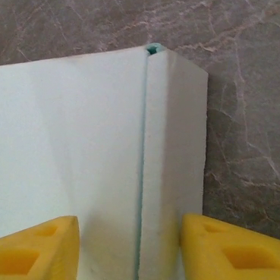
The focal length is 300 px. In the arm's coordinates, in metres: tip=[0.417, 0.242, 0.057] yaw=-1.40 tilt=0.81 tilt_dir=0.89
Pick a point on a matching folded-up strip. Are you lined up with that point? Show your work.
Matching folded-up strip: pixel (174, 143)
Where the gripper would land if lowered vertically: (128, 228)
Error right in the image ≈ 0.012 m
Error up in the image ≈ 0.026 m
Image right, in the arm's axes = (cos(yaw), sin(yaw)) = (cos(-1.40), sin(-1.40)) = (0.170, -0.985)
Image up, in the arm's axes = (-sin(yaw), cos(yaw)) = (0.985, 0.170)
Move = error right × image right + error up × image up = 0.012 × (0.170, -0.985) + 0.026 × (0.985, 0.170) = (0.028, -0.007) m
New position = tip + move = (0.417, 0.242) + (0.028, -0.007) = (0.445, 0.235) m
Distance to move = √(0.028² + (-0.007)²) = 0.029 m
Lined up (within 0.02 m)? 0.029 ≥ 0.02, so no
